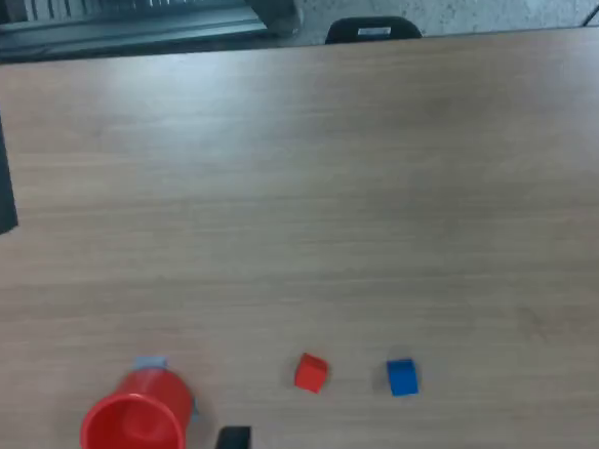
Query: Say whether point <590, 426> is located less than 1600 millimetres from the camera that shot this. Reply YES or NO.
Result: YES.
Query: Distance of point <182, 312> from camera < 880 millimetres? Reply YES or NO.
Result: YES.
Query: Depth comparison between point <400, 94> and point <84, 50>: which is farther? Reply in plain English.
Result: The more distant is point <84, 50>.
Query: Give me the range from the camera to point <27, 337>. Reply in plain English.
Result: About 631 millimetres.
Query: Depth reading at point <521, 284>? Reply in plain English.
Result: Roughly 603 millimetres from the viewpoint.
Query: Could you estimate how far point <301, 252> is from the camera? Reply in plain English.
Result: Point <301, 252> sits about 603 millimetres away.
